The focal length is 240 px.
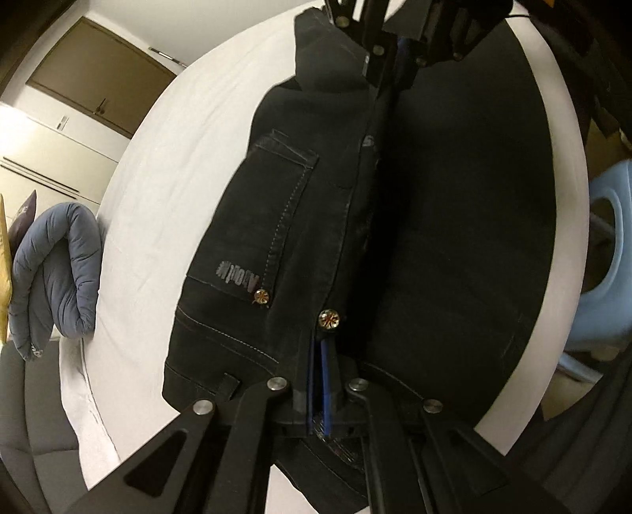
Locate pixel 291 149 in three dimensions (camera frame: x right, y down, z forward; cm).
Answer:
(-1.8, -9.9, 18.2)

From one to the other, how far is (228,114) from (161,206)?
0.197 meters

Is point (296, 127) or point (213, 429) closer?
point (213, 429)

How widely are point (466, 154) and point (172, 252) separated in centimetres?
34.7

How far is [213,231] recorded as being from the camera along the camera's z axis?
0.177 m

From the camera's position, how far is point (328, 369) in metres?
0.087

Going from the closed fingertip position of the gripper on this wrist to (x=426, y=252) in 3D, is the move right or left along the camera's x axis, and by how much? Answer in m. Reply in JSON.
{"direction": "right", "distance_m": 0.063}

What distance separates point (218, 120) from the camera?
342 millimetres

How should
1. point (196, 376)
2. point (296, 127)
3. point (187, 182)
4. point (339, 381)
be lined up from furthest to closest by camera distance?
point (187, 182) → point (296, 127) → point (196, 376) → point (339, 381)

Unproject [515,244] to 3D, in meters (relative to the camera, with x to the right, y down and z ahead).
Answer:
(0.122, -0.015, 0.110)

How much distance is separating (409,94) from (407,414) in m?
0.214

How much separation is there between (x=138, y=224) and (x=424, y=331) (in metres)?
0.535

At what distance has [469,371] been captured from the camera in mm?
103

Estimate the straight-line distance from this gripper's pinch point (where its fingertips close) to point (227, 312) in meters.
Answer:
0.059

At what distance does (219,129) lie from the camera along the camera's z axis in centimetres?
32.8

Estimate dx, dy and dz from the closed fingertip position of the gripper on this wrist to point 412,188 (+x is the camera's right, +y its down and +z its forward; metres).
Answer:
(0.062, -0.086, 0.007)

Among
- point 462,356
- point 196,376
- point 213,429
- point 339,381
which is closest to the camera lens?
point 213,429

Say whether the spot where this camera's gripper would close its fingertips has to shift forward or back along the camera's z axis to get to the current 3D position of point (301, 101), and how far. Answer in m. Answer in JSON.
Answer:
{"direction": "forward", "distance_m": 0.058}

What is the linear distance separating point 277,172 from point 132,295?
0.363 metres

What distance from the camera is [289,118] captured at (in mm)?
194

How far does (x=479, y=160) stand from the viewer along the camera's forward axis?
125 mm

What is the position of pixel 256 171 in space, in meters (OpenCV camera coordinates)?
(-0.046, -0.080, 0.182)

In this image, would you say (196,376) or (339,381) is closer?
(339,381)

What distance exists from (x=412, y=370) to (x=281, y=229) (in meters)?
0.116

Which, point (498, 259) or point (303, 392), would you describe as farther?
point (498, 259)

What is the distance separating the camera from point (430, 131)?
13.9 centimetres

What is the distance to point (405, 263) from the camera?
0.127 meters
